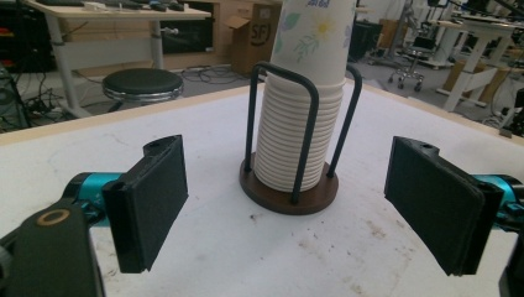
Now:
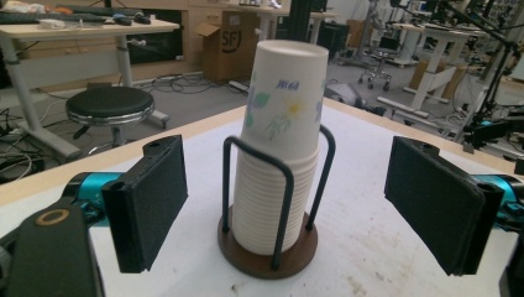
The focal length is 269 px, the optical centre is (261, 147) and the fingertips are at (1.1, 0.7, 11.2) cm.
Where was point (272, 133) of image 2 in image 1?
[300, 54]
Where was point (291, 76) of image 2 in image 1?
out of view
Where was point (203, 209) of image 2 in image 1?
[226, 154]
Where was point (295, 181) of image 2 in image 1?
[320, 109]
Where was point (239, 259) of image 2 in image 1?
[259, 193]
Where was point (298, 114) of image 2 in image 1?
[327, 34]
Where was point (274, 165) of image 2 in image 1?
[300, 82]
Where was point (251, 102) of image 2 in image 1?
[280, 26]
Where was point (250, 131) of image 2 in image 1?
[278, 56]
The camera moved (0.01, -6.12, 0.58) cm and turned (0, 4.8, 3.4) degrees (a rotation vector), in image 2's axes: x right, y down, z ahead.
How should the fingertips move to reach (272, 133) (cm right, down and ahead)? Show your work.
In image 1: (300, 54)
Lens distortion: small
Corrected for the turn = (300, 54) rotated by (0, -4.8, -3.4) degrees = (272, 53)
Shift in y = 53 - 133 = -80 px
Pixels from centre = 53 - 147 = -94 px
Depth = (focal length * move down - pixels from centre * move ahead) / shift = (269 * (-6.12) - (-94) * 0.58) / (-80) = (-1646.28 - (-54.52)) / (-80) = -1591.76 / (-80) = 19.9 cm
Right of the camera = (x - centre x) * depth / focal length = (272 - 261) * 19.9 / 269 = 0.8 cm
Down from the camera = (y - centre y) * depth / focal length = (133 - 147) * 19.9 / 269 = -1.0 cm
Offset = (right, down, depth) - fingertips = (0.8, -1.0, 19.9) - (1.1, 0.7, 11.2) = (-0.3, -1.7, 8.7) cm
Between the fingers? no
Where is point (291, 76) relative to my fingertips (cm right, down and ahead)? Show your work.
In image 1: out of view, so can't triangulate
Depth ~ 18.2 cm
Right of the camera = (x - centre x) * depth / focal length = (291 - 261) * 18.2 / 269 = 2.0 cm
Down from the camera = (y - centre y) * depth / focal length = (76 - 147) * 18.2 / 269 = -4.8 cm
Offset = (right, down, depth) - fingertips = (2.0, -4.8, 18.2) - (1.1, 0.7, 11.2) = (0.9, -5.5, 7.0) cm
Between the fingers? no
